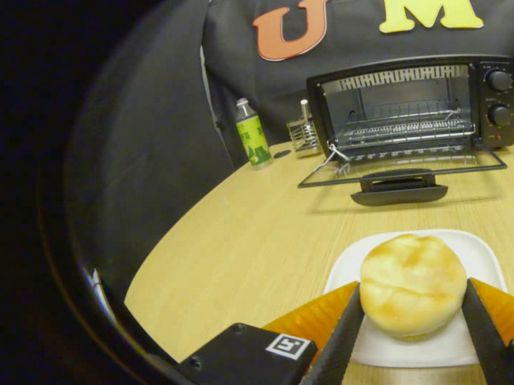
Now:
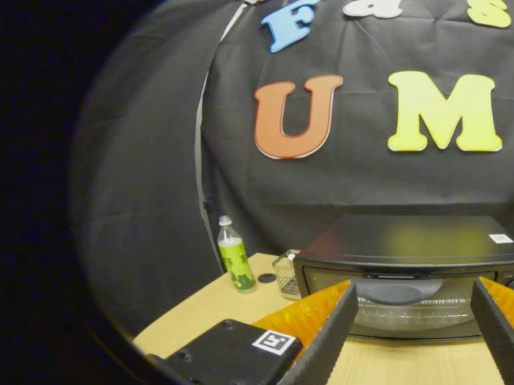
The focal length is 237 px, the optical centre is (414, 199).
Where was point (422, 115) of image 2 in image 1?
[407, 7]
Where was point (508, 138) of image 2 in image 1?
[488, 19]
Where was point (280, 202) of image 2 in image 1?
[288, 94]
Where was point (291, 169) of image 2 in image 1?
[295, 64]
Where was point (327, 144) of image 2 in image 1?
[326, 38]
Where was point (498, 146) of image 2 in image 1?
[480, 24]
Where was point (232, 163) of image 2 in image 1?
[239, 78]
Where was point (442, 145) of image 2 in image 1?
[428, 24]
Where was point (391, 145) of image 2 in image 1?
[382, 28]
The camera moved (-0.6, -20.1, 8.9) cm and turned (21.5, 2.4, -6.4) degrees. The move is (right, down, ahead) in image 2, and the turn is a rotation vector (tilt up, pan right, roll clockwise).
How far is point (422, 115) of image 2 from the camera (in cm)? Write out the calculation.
In image 1: (407, 7)
Lens distortion: too large to triangulate
Depth by eye ≈ 67.3 cm
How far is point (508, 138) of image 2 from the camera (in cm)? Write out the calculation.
In image 1: (488, 19)
Lens distortion: too large to triangulate
Depth by eye ≈ 67.2 cm
